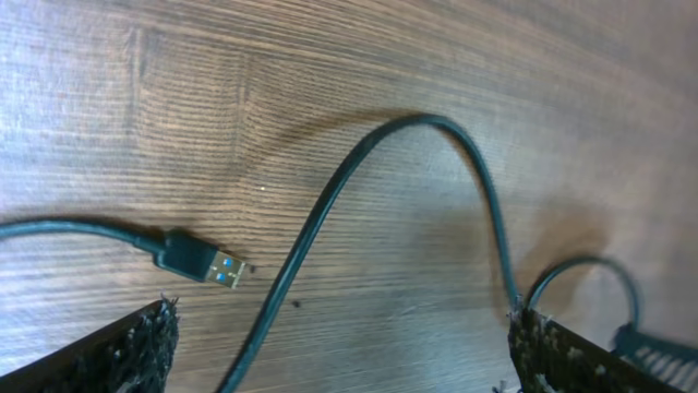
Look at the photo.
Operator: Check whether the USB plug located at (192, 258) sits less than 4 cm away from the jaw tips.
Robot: No.
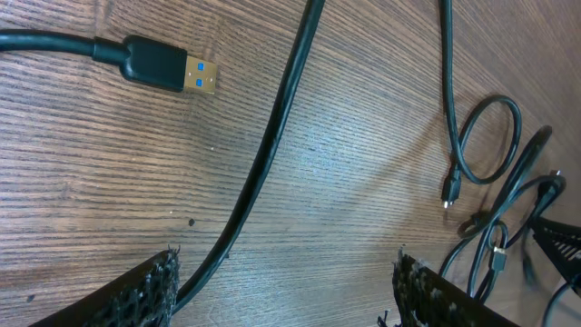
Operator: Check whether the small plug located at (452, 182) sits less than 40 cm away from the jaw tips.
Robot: Yes.
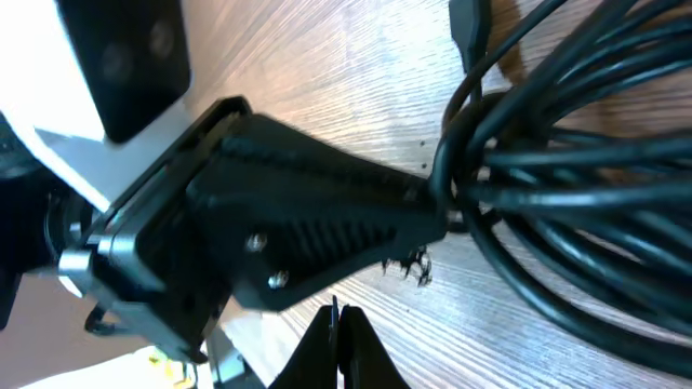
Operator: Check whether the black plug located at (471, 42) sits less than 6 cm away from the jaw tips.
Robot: No.
